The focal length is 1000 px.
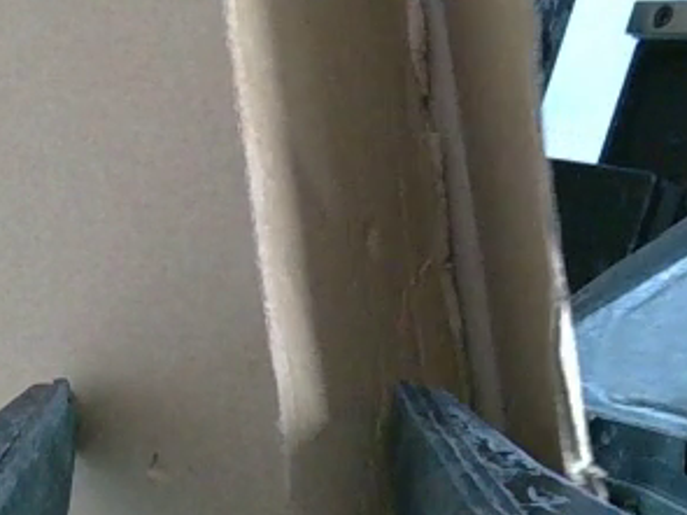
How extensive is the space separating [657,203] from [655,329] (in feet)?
0.290

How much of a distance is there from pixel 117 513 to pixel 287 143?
0.056m

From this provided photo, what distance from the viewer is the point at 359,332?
0.130 metres

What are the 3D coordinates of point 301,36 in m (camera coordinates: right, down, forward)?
(-0.005, -0.027, 0.123)

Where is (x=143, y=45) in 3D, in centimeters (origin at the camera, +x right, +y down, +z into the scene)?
(-2.5, -2.6, 12.2)

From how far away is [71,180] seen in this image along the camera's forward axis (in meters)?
0.132

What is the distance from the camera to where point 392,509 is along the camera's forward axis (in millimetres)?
136

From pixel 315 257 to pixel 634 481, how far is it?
0.273m

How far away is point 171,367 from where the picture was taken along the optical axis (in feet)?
0.411

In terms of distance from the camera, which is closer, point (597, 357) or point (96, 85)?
point (96, 85)

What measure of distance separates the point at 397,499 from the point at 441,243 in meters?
0.037

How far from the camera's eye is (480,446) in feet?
0.377

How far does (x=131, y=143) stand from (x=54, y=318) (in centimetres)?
2.9

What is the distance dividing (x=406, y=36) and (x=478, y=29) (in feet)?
0.035

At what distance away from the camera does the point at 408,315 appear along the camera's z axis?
0.140 meters

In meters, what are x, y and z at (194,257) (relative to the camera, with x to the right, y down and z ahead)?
(-0.018, 0.000, 0.121)

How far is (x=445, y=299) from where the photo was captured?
148 mm

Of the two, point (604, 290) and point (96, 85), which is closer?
point (96, 85)

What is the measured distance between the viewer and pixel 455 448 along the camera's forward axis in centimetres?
11.3

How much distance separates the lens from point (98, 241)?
0.130m
